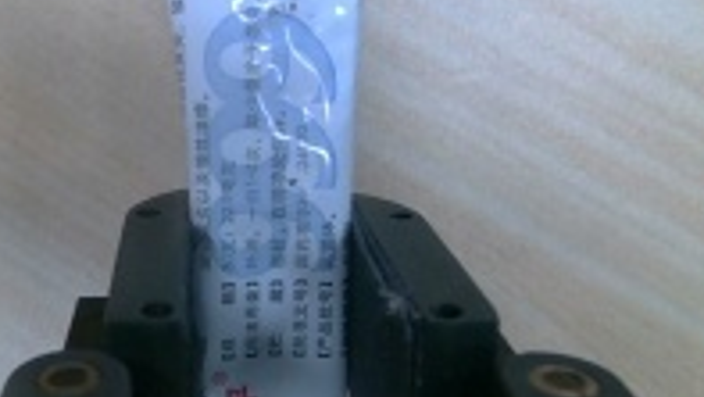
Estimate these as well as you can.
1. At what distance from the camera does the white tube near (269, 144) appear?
Maybe 8.9 cm.
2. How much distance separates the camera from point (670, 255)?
It's roughly 14.3 cm from the lens.
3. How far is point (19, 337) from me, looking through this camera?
I'd say 13.0 cm.
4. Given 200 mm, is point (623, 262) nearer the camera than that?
yes
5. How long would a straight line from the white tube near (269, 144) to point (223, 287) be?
Best guess: 1.8 cm.
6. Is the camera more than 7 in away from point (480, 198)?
no
